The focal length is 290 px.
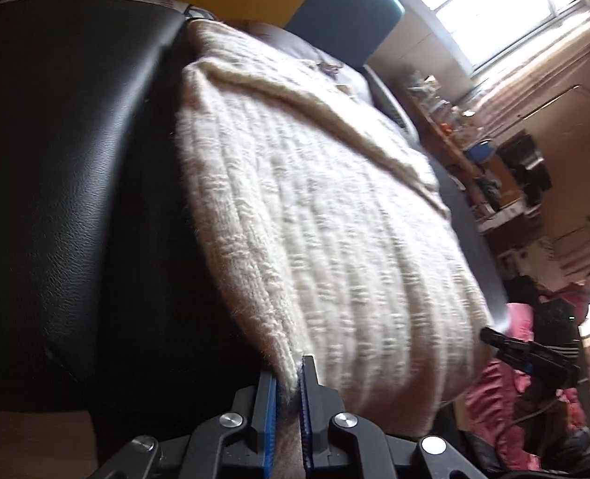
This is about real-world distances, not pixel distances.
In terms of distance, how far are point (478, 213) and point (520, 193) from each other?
503 mm

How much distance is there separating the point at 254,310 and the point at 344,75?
0.99 meters

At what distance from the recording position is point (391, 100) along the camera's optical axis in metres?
0.93

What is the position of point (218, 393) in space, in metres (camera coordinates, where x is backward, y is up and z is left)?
(-0.131, -0.079, 0.040)

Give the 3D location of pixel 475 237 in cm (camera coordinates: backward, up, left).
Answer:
(-65.7, 2.5, -47.5)

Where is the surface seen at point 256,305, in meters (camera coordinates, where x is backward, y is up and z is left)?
(-0.105, -0.024, 0.015)

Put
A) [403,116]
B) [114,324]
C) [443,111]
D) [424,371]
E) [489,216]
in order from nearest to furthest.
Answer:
[114,324], [424,371], [403,116], [443,111], [489,216]

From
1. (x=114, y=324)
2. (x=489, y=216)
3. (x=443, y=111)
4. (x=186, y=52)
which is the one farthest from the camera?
(x=489, y=216)

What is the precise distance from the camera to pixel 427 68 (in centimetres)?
132.9

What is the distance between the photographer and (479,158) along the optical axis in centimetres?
179.9

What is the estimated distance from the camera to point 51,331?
0.279 ft

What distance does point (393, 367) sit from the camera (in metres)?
0.16

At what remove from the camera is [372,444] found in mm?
57

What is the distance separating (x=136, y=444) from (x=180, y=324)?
86 mm

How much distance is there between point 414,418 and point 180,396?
0.17 metres

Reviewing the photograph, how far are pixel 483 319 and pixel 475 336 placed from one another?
0.092 ft

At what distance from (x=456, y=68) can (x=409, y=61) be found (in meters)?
0.35

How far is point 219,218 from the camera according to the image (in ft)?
0.39

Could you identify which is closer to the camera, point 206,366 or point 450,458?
point 450,458

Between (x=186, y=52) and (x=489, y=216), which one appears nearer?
(x=186, y=52)

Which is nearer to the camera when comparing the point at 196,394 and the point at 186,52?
the point at 196,394

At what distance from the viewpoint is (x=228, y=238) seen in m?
0.12

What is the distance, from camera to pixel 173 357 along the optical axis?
0.415ft
